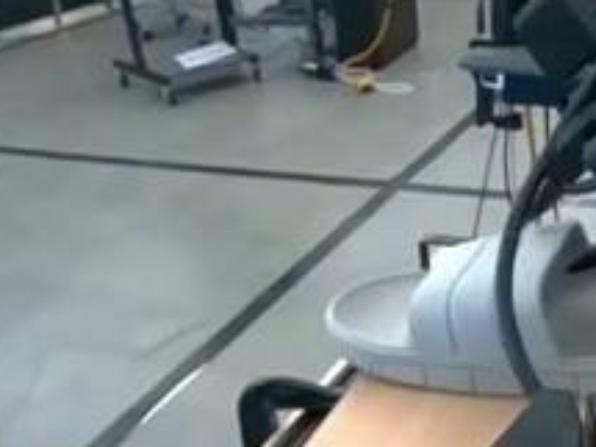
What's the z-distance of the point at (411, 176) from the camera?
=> Maybe 304.4 cm.
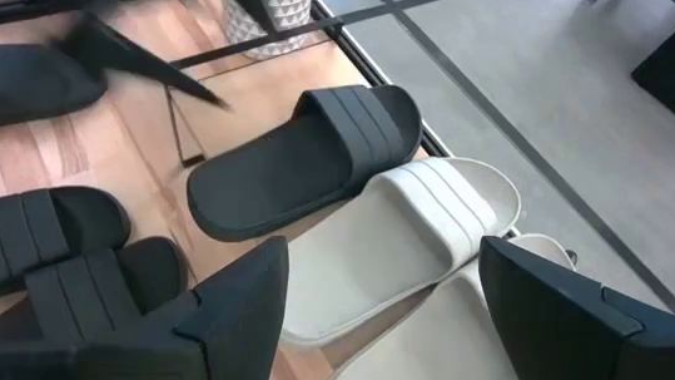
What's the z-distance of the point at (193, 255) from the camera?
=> Maybe 47.8 cm.
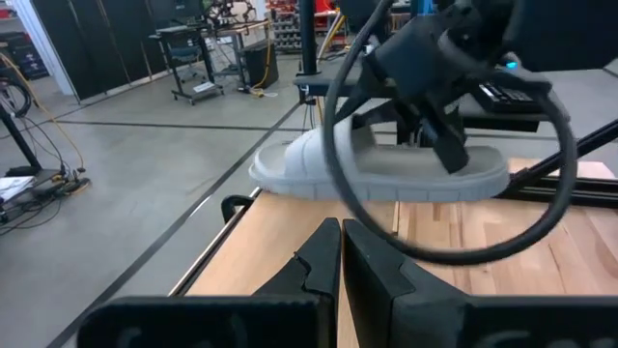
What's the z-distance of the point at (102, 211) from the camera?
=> Maybe 220.4 cm.
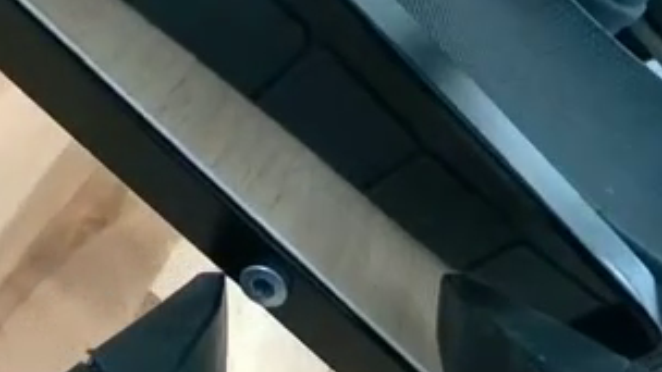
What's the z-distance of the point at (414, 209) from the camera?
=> Maybe 10.9 cm.
